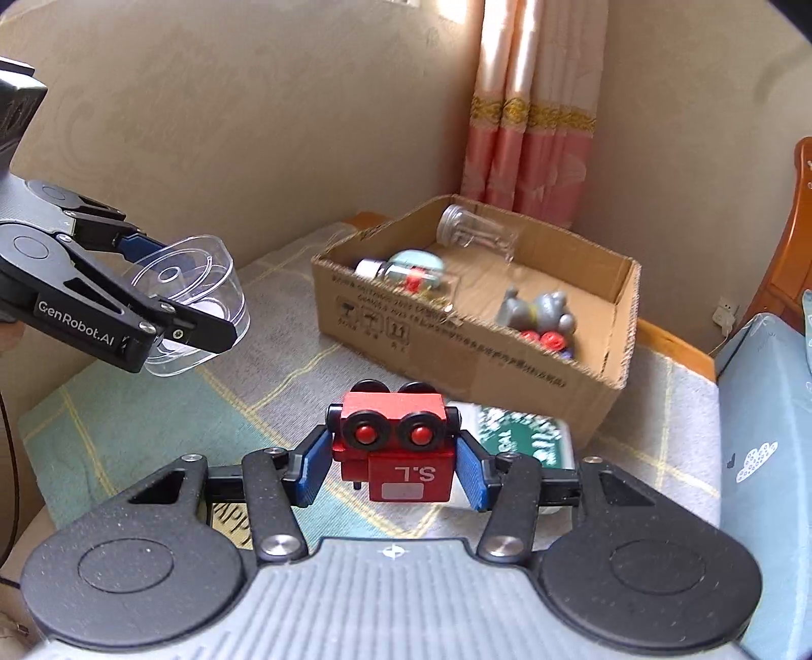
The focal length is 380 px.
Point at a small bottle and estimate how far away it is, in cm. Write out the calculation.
Position in the image: (461, 228)
Endpoints: (439, 222), (516, 242)
Size in the image = √((516 − 439)² + (242 − 222)²) = 80 px
True size ≈ 9.1 cm
Distance = focal length × true size ÷ size in the image = 380 × 9.1 ÷ 80 = 43.2 cm
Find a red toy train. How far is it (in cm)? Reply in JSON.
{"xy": [393, 440], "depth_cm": 12.2}
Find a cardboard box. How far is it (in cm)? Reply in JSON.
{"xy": [472, 358], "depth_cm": 25.5}
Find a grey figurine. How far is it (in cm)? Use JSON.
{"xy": [545, 315], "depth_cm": 29.2}
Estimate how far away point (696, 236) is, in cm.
92.2
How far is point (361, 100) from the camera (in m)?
0.460
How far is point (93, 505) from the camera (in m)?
0.188
